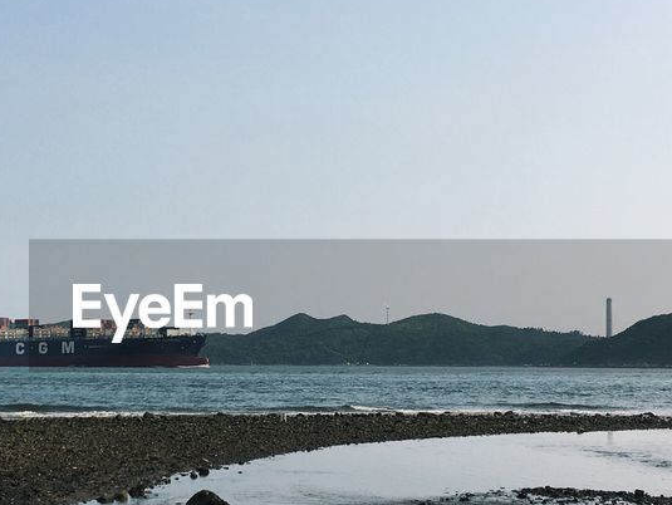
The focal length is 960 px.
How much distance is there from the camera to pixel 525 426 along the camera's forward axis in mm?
51629

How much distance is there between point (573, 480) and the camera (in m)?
28.2

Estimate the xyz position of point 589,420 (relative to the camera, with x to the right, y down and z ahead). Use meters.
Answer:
(14.84, 10.04, 57.05)

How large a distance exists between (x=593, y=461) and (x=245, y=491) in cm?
1592

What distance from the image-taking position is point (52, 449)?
31.4m

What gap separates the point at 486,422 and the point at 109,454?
27.4 m

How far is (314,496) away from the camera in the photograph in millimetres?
23055

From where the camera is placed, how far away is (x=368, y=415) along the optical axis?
55680 mm

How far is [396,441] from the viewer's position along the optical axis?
41.1 meters

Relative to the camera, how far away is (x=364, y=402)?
75.6m

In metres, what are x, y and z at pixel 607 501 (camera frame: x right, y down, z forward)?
(6.58, 6.15, 23.57)

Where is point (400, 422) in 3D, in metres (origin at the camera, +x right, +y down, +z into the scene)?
(3.30, 9.10, 50.36)

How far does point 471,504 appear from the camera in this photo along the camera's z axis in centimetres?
2261

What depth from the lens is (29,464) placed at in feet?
88.2
